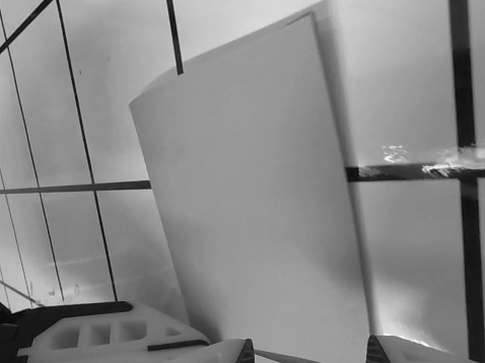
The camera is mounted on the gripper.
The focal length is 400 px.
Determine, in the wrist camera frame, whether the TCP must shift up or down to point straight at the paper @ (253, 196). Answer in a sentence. Move the hand up.
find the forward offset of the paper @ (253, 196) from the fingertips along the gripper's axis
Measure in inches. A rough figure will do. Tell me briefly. Estimated 2 in.
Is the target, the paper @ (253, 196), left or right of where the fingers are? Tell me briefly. Left, judging by the image.
